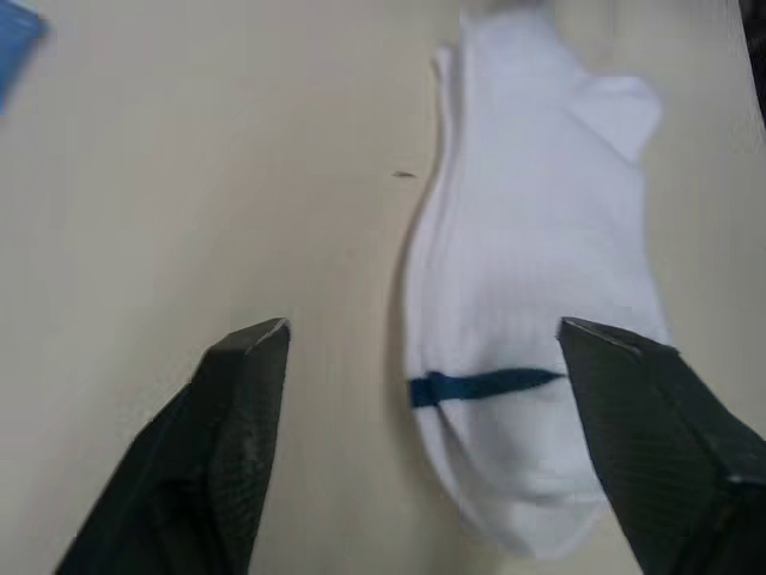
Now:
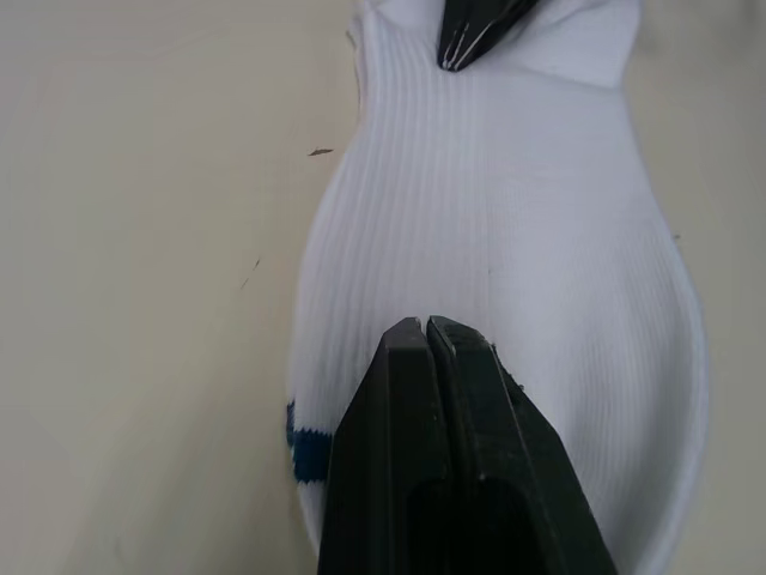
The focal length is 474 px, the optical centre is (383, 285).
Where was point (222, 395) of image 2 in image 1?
[332, 366]
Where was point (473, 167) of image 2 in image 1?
[520, 218]
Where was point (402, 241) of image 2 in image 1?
[470, 271]
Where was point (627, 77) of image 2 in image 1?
[637, 165]
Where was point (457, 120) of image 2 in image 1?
[512, 176]
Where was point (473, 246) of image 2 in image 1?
[516, 283]
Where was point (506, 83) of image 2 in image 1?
[549, 149]
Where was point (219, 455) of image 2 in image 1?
[332, 410]
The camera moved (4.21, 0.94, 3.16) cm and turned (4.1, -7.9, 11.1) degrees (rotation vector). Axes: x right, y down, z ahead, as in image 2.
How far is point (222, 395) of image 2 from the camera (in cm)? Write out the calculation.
Same point in image 1: (332, 366)
Lens distortion: small
Corrected for the turn = (332, 366) rotated by (-4.1, 7.9, -11.1) degrees = (417, 403)
Disparity in x = 417 − 222 = 195 px
Pixels from centre = 417 − 383 = 34 px
Depth = (focal length × move right − pixels from centre × move ahead) / disparity = (474 × 4.21 − 34 × 3.16) / 195 = (1995.54 − 107.44) / 195 = 1888.1 / 195 = 9.7 cm
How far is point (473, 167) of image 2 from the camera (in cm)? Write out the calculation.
Same point in image 1: (520, 218)
Lens distortion: small
Corrected for the turn = (520, 218) rotated by (-4.1, 7.9, -11.1) degrees = (579, 217)
Disparity in x = 579 − 473 = 106 px
Pixels from centre = 579 − 383 = 196 px
Depth = (focal length × move right − pixels from centre × move ahead) / disparity = (474 × 4.21 − 196 × 3.16) / 106 = (1995.54 − 619.36) / 106 = 1376.18 / 106 = 13.0 cm
